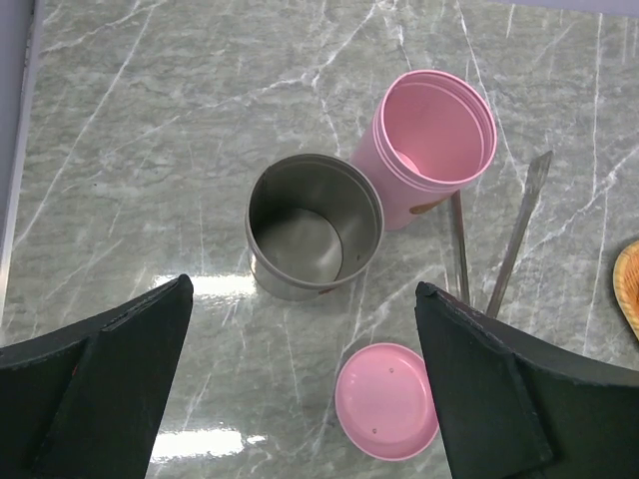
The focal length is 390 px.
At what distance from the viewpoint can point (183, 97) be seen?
0.462 m

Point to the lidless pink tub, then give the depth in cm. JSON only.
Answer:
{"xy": [430, 130], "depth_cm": 40.6}

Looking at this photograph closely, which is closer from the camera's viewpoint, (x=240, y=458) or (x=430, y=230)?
(x=240, y=458)

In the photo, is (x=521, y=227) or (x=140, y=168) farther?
(x=521, y=227)

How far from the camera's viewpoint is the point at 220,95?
1.543 ft

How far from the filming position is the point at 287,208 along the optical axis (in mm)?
409

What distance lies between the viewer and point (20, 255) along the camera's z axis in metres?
0.398

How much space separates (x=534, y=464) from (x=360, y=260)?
9.98 inches

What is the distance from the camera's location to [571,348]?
47.0cm

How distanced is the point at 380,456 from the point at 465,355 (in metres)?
0.331

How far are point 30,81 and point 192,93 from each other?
17.9 centimetres

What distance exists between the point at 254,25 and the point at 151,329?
49.1 centimetres

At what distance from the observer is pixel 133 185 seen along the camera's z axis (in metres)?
0.431

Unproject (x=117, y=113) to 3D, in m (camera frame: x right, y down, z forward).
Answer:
(-0.231, -0.148, 0.446)

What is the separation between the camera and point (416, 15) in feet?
1.778

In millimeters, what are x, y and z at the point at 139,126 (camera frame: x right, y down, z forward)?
(-206, -133, 446)

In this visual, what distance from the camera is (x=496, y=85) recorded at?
1.765ft
